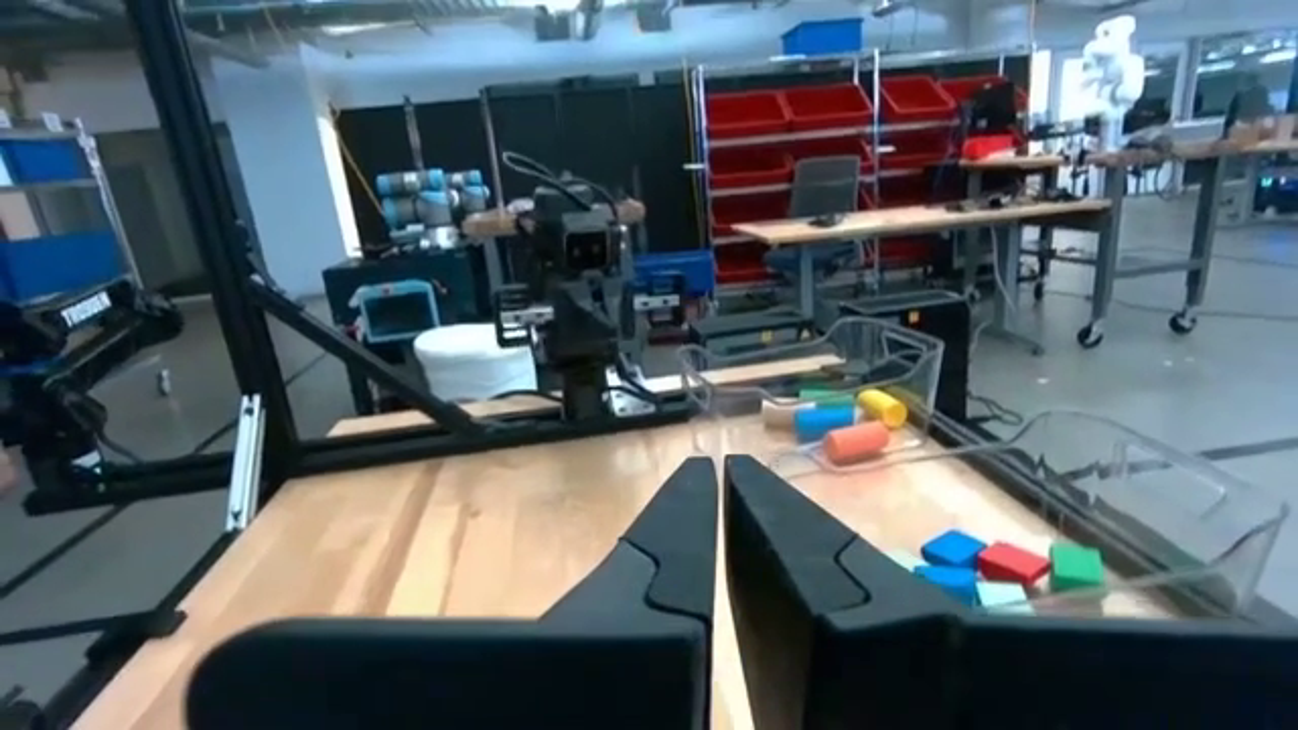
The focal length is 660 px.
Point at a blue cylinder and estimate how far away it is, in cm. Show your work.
Location: (818, 422)
Edge pixels: (793, 426), (852, 422)
Size in the image = √((852 − 793)² + (426 − 422)²) = 59 px
Actual size ≈ 6.3 cm
Depth = focal length × actual size ÷ size in the image = 660 × 6.3 ÷ 59 = 70.5 cm
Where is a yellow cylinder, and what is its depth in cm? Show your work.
Location: (877, 402)
Edge pixels: (862, 392), (906, 422)
Size in the image = √((906 − 862)² + (422 − 392)²) = 53 px
Actual size ≈ 5.9 cm
Depth = focal length × actual size ÷ size in the image = 660 × 5.9 ÷ 53 = 73.5 cm
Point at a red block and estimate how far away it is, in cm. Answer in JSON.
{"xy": [1006, 564], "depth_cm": 45.1}
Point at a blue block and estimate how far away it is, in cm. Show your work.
Location: (954, 548)
Edge pixels: (926, 545), (982, 551)
Size in the image = √((982 − 926)² + (551 − 545)²) = 56 px
Actual size ≈ 3.8 cm
Depth = focal length × actual size ÷ size in the image = 660 × 3.8 ÷ 56 = 44.8 cm
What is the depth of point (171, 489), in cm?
75.4
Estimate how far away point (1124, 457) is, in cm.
45.5
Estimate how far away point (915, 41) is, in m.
4.44
